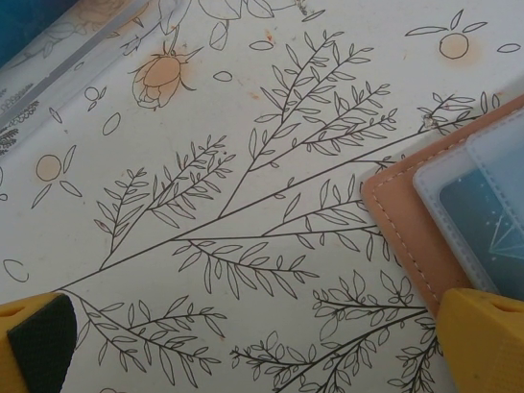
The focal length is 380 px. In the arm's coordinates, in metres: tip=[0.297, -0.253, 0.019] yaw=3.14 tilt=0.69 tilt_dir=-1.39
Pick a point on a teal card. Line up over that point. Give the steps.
Teal card: at (482, 221)
Going straight down, the gripper lands at: (261, 304)
Offset right in the image ≈ 0.057 m
Offset up in the image ≈ 0.021 m
Image right, in the arm's axes = (cos(yaw), sin(yaw)) = (cos(3.14), sin(3.14)) = (-1.000, 0.002)
Image up, in the arm's axes = (-sin(yaw), cos(yaw)) = (-0.002, -1.000)
Move = offset right × image right + offset up × image up = 0.057 × (-1.000, 0.002) + 0.021 × (-0.002, -1.000) = (-0.057, -0.021) m
Goal = tip + move = (0.297, -0.253) + (-0.057, -0.021) = (0.240, -0.274) m
Distance to move = √((-0.057)² + (-0.021)²) = 0.061 m
Lined up before moving (within 0.02 m)? 0.061 ≥ 0.02, so no
